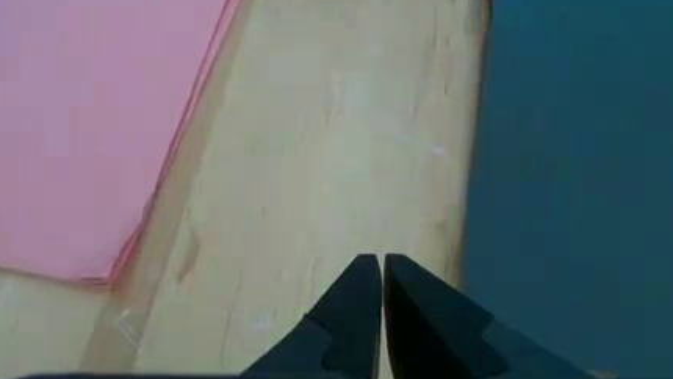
<question>the spot at pixel [257, 282] vs the spot at pixel [586, 169], which is further away</question>
<answer>spot at pixel [586, 169]</answer>
<question>How far into the scene is the spot at pixel [503, 58], counting from the camera? Use centimetres. Round it. Leave out the unit.</question>
<answer>19</answer>
<question>distance from camera to the spot at pixel [572, 224]? Use centimetres. Round it. Leave out the unit.</question>
<answer>17</answer>
<question>Can you estimate how far the spot at pixel [586, 169] is from the spot at pixel [324, 107]? Use centimetres. Round it. Leave out the unit.</question>
<answer>9</answer>
<question>Give me the range from the camera to the spot at pixel [634, 187]. Use centimetres. Round it. Leave out the unit.</question>
<answer>18</answer>
<question>how far away is the spot at pixel [324, 107] from the camera in this shot
Use centimetres. Round it. Leave out the unit.</question>
<answer>18</answer>
<question>Find the distance between the spot at pixel [572, 224] and the spot at pixel [257, 282]. Use centimetres. Round it. Leave out the unit.</question>
<answer>10</answer>
<question>Report the depth value at the spot at pixel [547, 85]. Use centimetres. Round it. Leave out the unit.</question>
<answer>19</answer>
